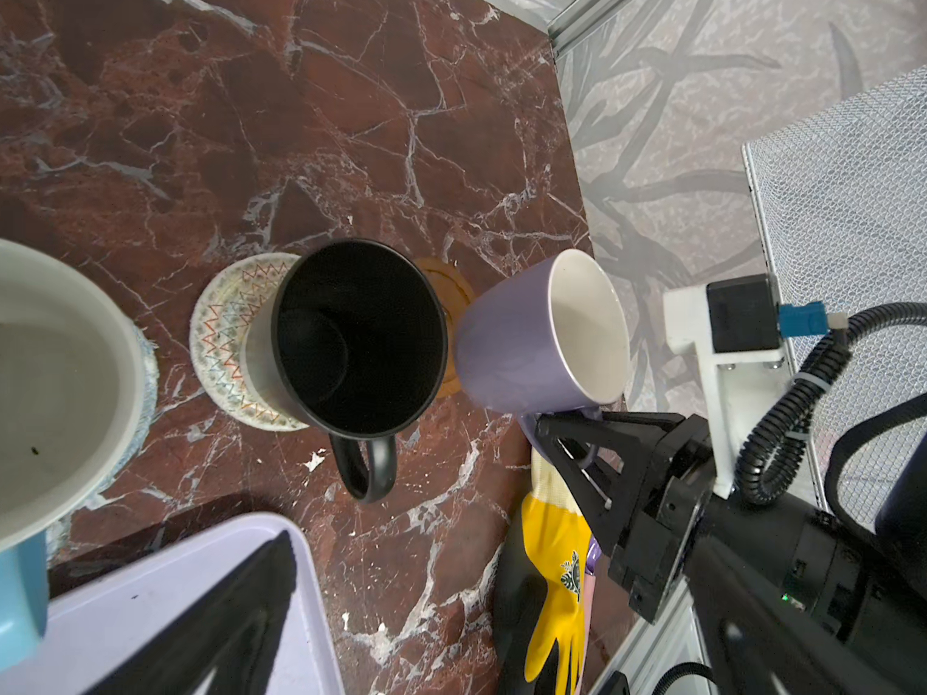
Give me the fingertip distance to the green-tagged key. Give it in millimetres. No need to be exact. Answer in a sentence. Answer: I can't tell, because I don't see any green-tagged key.
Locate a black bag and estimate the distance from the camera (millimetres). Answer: I can't tell, because I don't see any black bag.
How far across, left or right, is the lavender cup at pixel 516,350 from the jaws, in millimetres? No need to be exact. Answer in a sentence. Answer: Measured left/right from the fingertips, the lavender cup at pixel 516,350 sits 16 mm to the right.
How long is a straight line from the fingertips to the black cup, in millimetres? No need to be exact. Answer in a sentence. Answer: The black cup lies roughly 204 mm from the fingertips.
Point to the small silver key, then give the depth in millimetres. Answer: I can't find the small silver key in this picture.
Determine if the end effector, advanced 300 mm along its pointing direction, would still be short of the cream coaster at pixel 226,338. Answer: no
